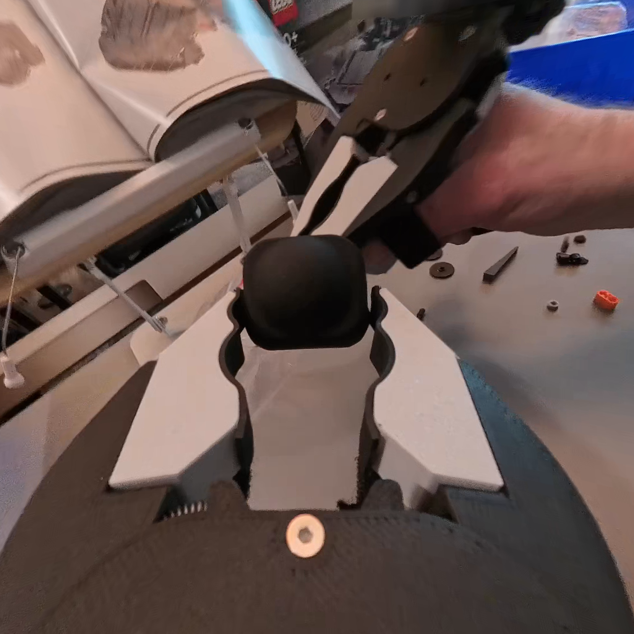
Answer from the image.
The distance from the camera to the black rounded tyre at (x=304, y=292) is 0.112 m.
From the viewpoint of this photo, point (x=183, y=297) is 0.418 m away.
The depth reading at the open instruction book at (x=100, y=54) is 0.221 m.
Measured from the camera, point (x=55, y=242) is 0.203 m away.
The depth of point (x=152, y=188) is 0.227 m.
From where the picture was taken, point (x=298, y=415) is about 0.261 m away.
